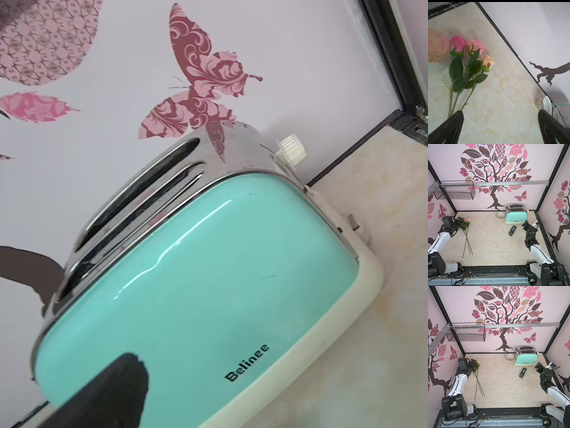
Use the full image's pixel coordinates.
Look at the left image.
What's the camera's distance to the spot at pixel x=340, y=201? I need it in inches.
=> 18 in
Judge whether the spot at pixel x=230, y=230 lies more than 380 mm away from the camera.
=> no
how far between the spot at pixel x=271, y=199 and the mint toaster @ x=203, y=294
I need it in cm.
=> 9 cm
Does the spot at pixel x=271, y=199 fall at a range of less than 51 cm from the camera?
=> yes
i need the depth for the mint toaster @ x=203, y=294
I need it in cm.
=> 28 cm
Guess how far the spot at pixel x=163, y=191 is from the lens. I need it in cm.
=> 30 cm
